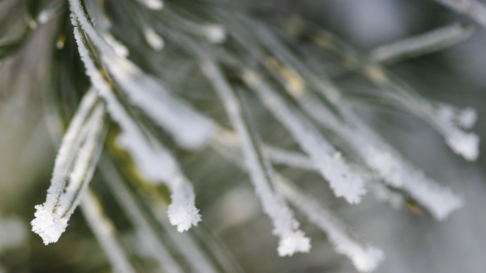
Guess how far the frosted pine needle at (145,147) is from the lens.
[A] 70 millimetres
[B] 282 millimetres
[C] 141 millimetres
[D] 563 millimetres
[A] 70 millimetres
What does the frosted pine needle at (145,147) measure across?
4 millimetres
